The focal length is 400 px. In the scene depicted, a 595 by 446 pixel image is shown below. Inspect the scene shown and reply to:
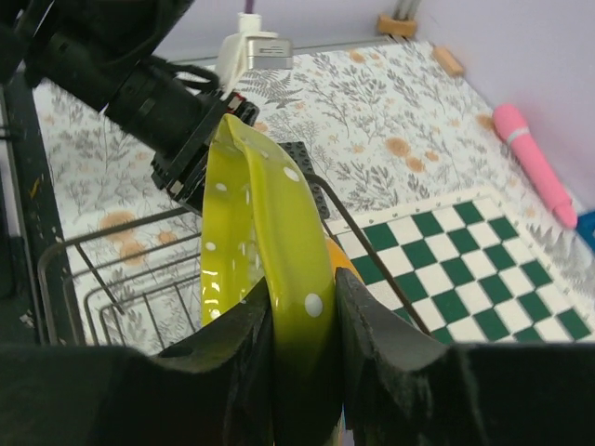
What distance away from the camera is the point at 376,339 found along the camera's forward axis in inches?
3.14

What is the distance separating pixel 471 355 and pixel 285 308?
7.7 centimetres

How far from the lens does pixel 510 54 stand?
2.161ft

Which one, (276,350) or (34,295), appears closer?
(276,350)

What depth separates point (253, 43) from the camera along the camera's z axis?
0.315m

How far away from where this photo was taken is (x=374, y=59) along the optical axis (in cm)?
73.6

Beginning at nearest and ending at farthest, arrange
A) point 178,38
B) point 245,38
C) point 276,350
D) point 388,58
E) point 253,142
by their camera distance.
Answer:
point 276,350 → point 253,142 → point 245,38 → point 178,38 → point 388,58

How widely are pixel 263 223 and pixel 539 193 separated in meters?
0.616

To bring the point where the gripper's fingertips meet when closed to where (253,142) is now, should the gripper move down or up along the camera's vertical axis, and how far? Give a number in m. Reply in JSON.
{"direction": "up", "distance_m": 0.050}

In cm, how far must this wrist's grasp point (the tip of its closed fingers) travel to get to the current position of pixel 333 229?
35.2

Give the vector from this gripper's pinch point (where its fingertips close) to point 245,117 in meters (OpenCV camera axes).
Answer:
(-0.045, -0.103, 0.170)

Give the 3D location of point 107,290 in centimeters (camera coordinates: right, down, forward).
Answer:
(-18.6, 6.6, 39.9)

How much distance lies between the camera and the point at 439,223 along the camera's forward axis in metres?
0.536

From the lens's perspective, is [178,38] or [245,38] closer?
[245,38]

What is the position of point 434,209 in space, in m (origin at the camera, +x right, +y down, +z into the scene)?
(0.190, -0.019, 0.549)

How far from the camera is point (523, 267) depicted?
520 millimetres

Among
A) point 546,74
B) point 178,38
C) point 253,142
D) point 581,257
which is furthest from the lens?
point 178,38

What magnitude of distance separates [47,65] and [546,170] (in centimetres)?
63.5

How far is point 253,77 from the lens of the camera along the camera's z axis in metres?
0.643

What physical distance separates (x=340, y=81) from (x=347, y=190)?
0.790 feet

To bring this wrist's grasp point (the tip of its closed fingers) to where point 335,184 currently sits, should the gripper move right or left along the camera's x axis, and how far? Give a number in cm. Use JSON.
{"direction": "right", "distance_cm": 4.6}

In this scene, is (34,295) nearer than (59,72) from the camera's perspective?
No

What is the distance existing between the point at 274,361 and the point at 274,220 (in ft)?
0.134

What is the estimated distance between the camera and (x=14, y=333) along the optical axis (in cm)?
37.2

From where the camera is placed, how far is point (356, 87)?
67.6 cm

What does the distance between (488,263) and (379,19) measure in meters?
0.575

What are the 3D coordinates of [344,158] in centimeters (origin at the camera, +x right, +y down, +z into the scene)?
(6.8, -9.2, 57.6)
